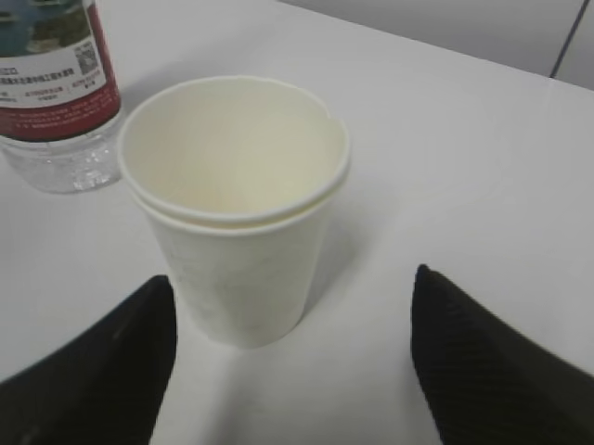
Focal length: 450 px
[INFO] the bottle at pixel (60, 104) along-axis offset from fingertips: 11 cm
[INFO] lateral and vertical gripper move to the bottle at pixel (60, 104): left: 10 cm / up: 3 cm
